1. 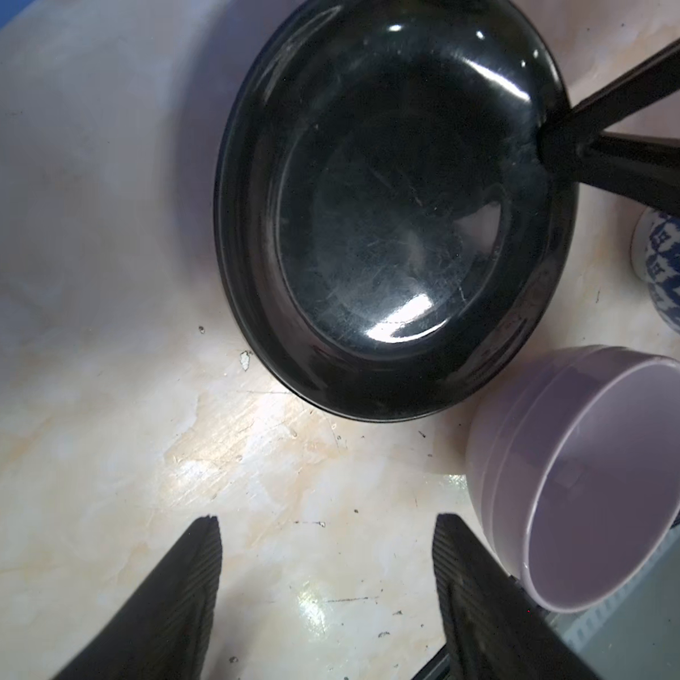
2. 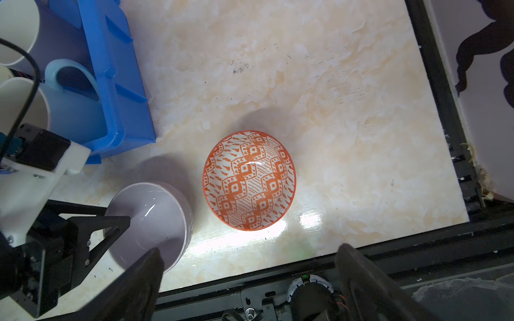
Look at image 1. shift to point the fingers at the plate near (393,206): 30 mm to the right; 59 mm up.
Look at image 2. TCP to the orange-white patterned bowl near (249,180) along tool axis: 164 mm.
